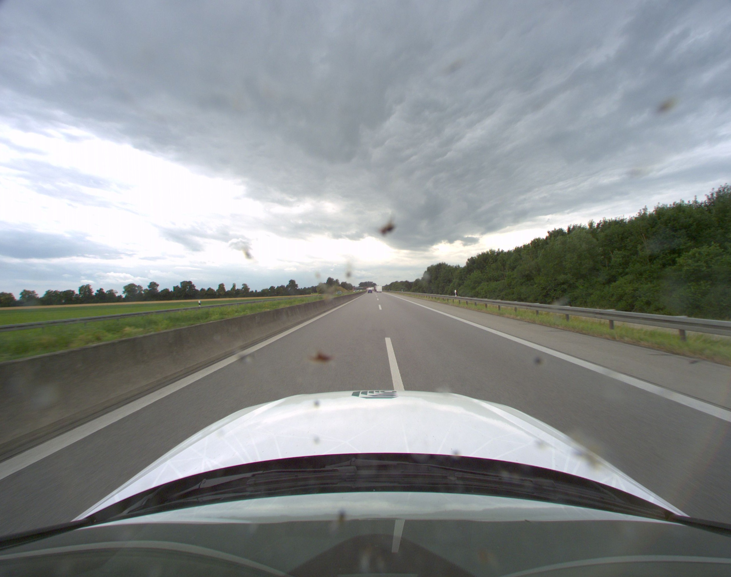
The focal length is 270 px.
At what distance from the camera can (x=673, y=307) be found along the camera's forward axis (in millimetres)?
24602

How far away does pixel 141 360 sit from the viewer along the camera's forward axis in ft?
14.7

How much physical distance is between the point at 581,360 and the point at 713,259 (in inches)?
1188

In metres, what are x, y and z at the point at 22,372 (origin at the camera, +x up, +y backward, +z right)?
(-0.93, -3.00, -3.81)

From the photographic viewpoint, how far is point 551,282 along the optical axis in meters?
40.5

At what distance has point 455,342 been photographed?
759 centimetres

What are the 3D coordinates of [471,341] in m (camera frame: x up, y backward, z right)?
(-1.53, -7.74, 2.86)

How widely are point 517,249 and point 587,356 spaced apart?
7853 cm

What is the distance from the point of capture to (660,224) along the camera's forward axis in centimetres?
2915

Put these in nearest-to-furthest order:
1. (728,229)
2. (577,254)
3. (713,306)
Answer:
1. (713,306)
2. (728,229)
3. (577,254)

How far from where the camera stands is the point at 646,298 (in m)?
26.8

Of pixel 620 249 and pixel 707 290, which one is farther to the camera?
pixel 620 249

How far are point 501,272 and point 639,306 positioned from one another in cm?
4023

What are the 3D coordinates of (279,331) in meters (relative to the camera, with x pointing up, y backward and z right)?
(-1.63, -10.11, -3.38)

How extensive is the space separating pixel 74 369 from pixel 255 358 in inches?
117

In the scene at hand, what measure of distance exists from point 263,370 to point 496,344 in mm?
5646

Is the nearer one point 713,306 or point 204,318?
point 204,318

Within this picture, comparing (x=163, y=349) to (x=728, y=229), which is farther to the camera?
(x=728, y=229)

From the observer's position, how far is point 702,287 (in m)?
22.7

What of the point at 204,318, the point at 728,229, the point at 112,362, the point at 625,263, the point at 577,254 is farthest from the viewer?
the point at 577,254

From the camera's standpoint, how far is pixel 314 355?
6378mm

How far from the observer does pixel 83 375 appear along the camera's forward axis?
3.57 m

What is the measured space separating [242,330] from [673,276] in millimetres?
39025
